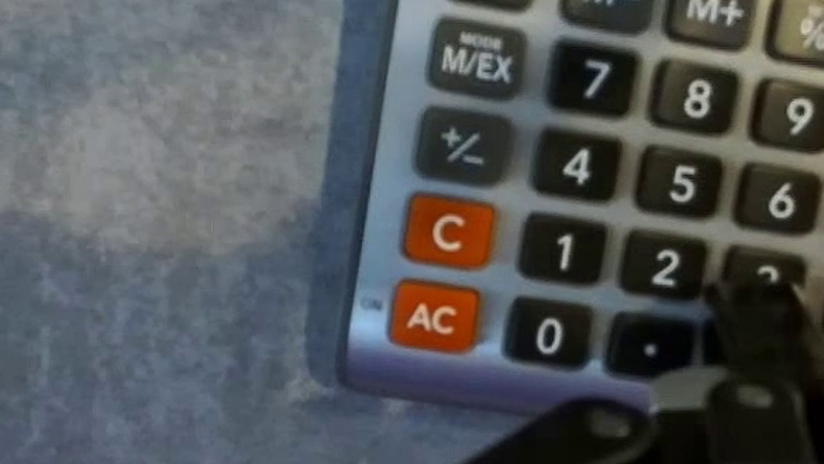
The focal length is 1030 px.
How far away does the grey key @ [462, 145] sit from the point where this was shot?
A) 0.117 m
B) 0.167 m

B) 0.167 m

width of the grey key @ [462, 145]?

0.015 m

